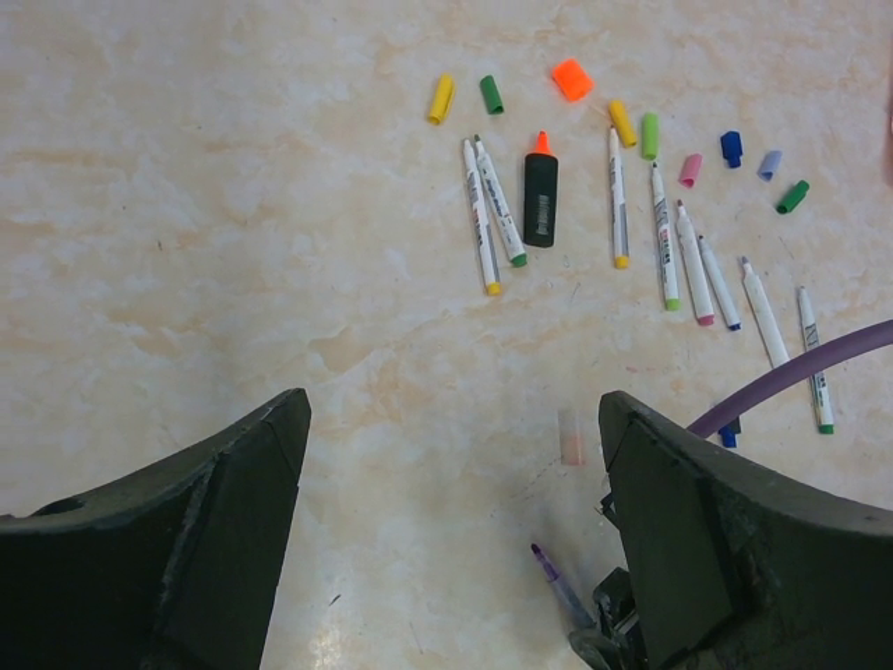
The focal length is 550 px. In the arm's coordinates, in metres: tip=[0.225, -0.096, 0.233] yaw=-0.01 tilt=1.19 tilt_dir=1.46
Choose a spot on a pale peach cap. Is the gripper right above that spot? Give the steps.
Pale peach cap: pixel (571, 434)
Spot straight below the gripper: (376, 466)
Offset right in the picture ≈ 0.140 m
Offset up in the picture ≈ 0.025 m
Picture right, in the arm's axes = (cos(yaw), sin(yaw)) = (cos(-0.01), sin(-0.01)) = (1.000, -0.010)
Picture up, in the arm's axes = (-sin(yaw), cos(yaw)) = (0.010, 1.000)
Move = offset right · picture right + offset up · picture up = 0.140 · (1.000, -0.010) + 0.025 · (0.010, 1.000) = (0.140, 0.024) m
Goal = tip + move = (0.225, -0.096) + (0.140, 0.024) = (0.365, -0.072) m
Length of the move = √(0.140² + 0.024²) = 0.142 m
Lined up (within 0.02 m)? 0.142 ≥ 0.02, so no
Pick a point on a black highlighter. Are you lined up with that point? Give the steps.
Black highlighter: pixel (539, 197)
Spot straight below the gripper: (376, 466)
Offset right in the picture ≈ 0.114 m
Offset up in the picture ≈ 0.204 m
Picture right, in the arm's axes = (cos(yaw), sin(yaw)) = (cos(-0.01), sin(-0.01)) = (1.000, -0.010)
Picture up, in the arm's axes = (-sin(yaw), cos(yaw)) = (0.010, 1.000)
Move = offset right · picture right + offset up · picture up = 0.114 · (1.000, -0.010) + 0.204 · (0.010, 1.000) = (0.116, 0.203) m
Goal = tip + move = (0.225, -0.096) + (0.116, 0.203) = (0.341, 0.107) m
Length of the move = √(0.116² + 0.203²) = 0.234 m
Lined up (within 0.02 m)? 0.234 ≥ 0.02, so no
